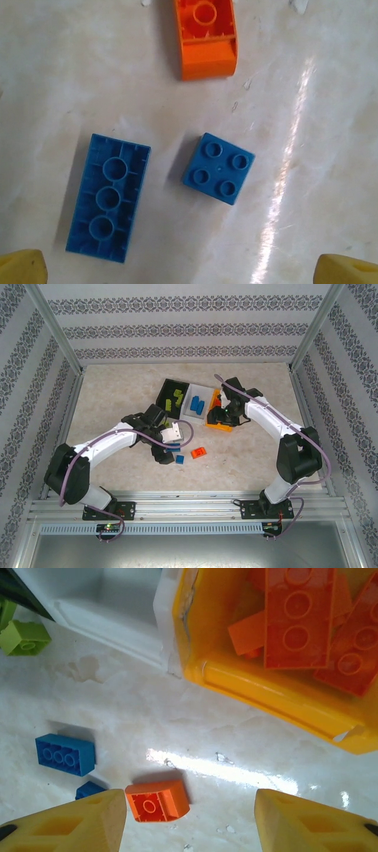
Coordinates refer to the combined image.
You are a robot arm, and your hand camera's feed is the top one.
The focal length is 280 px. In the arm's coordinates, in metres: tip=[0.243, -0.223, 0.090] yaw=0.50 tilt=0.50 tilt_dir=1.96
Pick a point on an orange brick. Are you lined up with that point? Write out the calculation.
Orange brick: pixel (205, 33)
Where the gripper would land: (172, 225)
Error right in the picture ≈ 0.017 m
Error up in the picture ≈ 0.110 m
Picture right, in the arm's axes = (cos(yaw), sin(yaw)) = (cos(0.50), sin(0.50)) = (0.878, 0.479)
Picture up, in the arm's axes = (-sin(yaw), cos(yaw)) = (-0.479, 0.878)
Move = error right · picture right + error up · picture up = 0.017 · (0.878, 0.479) + 0.110 · (-0.479, 0.878) = (-0.038, 0.105) m
Target = tip + move = (0.243, -0.223) + (-0.038, 0.105) = (0.205, -0.118) m
Length of the move = √((-0.038)² + 0.105²) = 0.112 m
Lined up (within 0.02 m)? 0.112 ≥ 0.02, so no
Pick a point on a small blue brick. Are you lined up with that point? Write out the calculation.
Small blue brick: pixel (219, 168)
Where the gripper would land: (172, 225)
Error right in the picture ≈ 0.025 m
Error up in the picture ≈ 0.034 m
Picture right, in the arm's axes = (cos(yaw), sin(yaw)) = (cos(0.50), sin(0.50)) = (0.878, 0.479)
Picture up, in the arm's axes = (-sin(yaw), cos(yaw)) = (-0.479, 0.878)
Move = error right · picture right + error up · picture up = 0.025 · (0.878, 0.479) + 0.034 · (-0.479, 0.878) = (0.006, 0.042) m
Target = tip + move = (0.243, -0.223) + (0.006, 0.042) = (0.249, -0.181) m
Length of the move = √(0.006² + 0.042²) = 0.042 m
Lined up (within 0.02 m)? 0.042 ≥ 0.02, so no
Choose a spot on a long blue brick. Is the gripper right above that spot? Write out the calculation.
Long blue brick: pixel (108, 198)
Where the gripper would land: (172, 225)
Error right in the picture ≈ -0.036 m
Error up in the picture ≈ 0.018 m
Picture right, in the arm's axes = (cos(yaw), sin(yaw)) = (cos(0.50), sin(0.50)) = (0.878, 0.479)
Picture up, in the arm's axes = (-sin(yaw), cos(yaw)) = (-0.479, 0.878)
Move = error right · picture right + error up · picture up = -0.036 · (0.878, 0.479) + 0.018 · (-0.479, 0.878) = (-0.040, -0.001) m
Target = tip + move = (0.243, -0.223) + (-0.040, -0.001) = (0.203, -0.224) m
Length of the move = √((-0.040)² + (-0.001)²) = 0.040 m
Lined up (within 0.02 m)? 0.040 ≥ 0.02, so no
